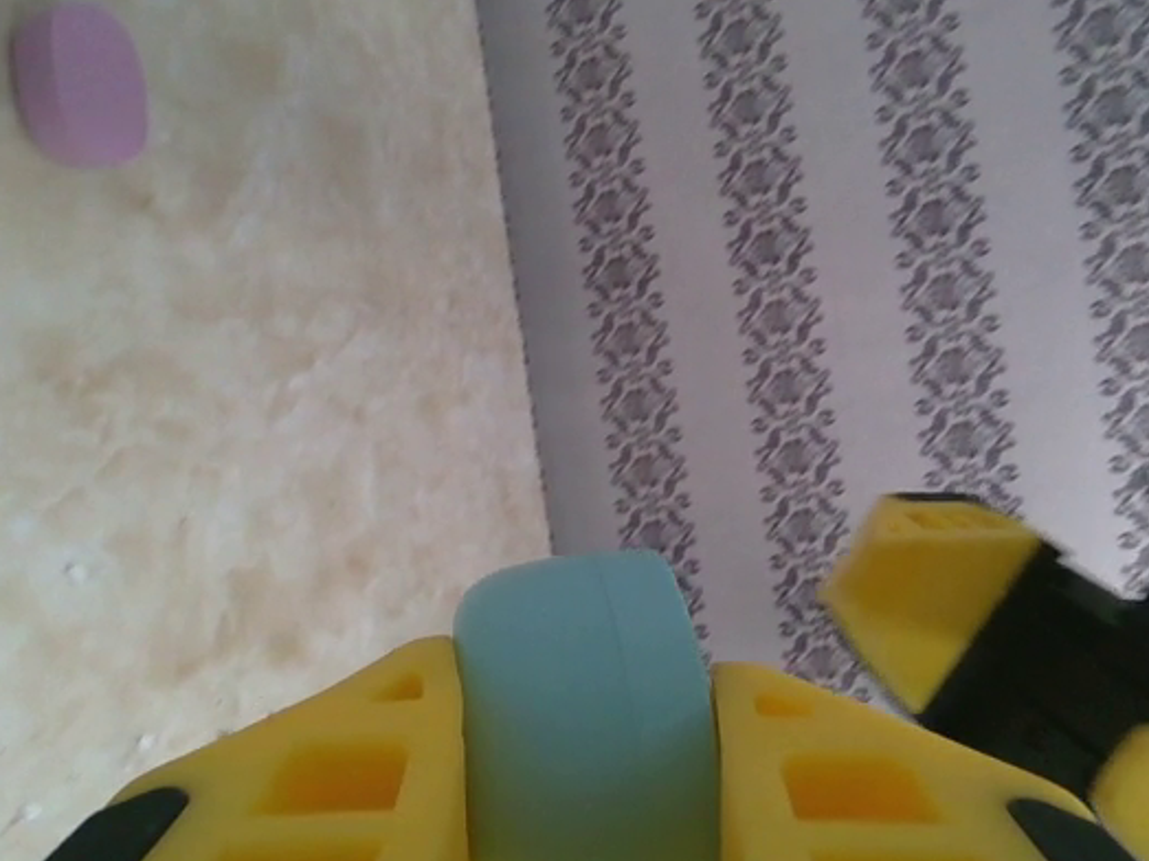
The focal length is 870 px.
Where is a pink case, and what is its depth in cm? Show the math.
Pixel: (77, 84)
Opposite edges: (68, 0), (89, 168)
Span in pixels = √((89 − 68)² + (168 − 0)²) = 169 px
Physical span ≈ 5.9 cm
Distance from the camera = focal length × physical span ÷ span in pixels = 870 × 5.9 ÷ 169 = 30.4 cm
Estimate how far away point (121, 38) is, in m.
0.328
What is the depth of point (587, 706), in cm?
8.0
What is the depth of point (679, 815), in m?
0.076
